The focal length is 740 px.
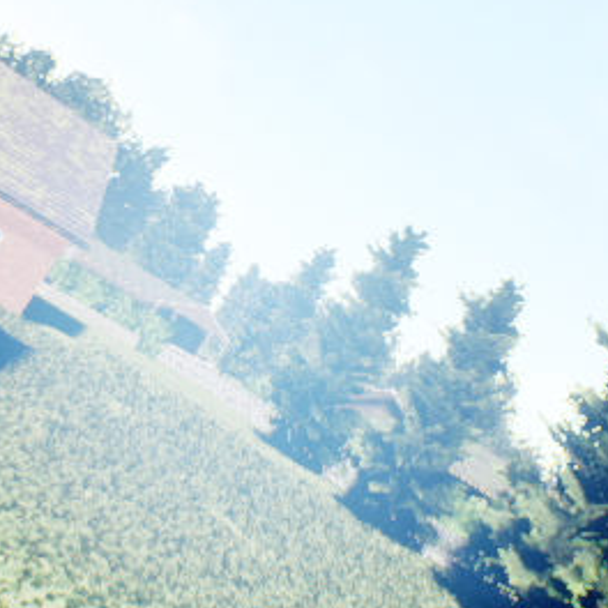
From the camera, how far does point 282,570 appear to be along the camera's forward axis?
14.0 metres

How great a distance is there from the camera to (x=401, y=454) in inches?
1084

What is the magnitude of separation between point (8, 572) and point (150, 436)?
444 inches

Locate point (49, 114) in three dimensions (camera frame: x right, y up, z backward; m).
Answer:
(-10.34, 7.77, -28.70)

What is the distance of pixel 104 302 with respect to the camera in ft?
233

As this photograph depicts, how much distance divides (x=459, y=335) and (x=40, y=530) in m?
21.4

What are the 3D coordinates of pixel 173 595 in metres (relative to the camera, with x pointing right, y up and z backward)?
(-1.61, -3.47, -9.32)

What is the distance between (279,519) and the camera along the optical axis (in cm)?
1824

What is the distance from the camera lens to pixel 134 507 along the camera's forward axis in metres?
12.0

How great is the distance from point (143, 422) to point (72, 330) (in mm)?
12476

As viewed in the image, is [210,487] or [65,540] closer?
[65,540]

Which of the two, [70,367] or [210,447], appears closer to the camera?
[70,367]

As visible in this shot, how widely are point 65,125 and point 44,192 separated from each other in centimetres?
456

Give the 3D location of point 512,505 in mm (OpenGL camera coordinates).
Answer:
(6184, -5879, -23227)

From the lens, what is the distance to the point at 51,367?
63.7 ft

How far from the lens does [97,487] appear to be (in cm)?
1191

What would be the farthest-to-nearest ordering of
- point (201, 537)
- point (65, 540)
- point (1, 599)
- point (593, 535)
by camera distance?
1. point (593, 535)
2. point (201, 537)
3. point (65, 540)
4. point (1, 599)

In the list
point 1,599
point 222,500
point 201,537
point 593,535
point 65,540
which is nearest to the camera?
point 1,599

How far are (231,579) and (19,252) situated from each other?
17495mm

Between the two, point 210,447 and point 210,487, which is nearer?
point 210,487

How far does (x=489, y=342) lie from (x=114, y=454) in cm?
1781

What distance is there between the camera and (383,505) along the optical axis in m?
30.1

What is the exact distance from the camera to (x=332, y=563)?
667 inches
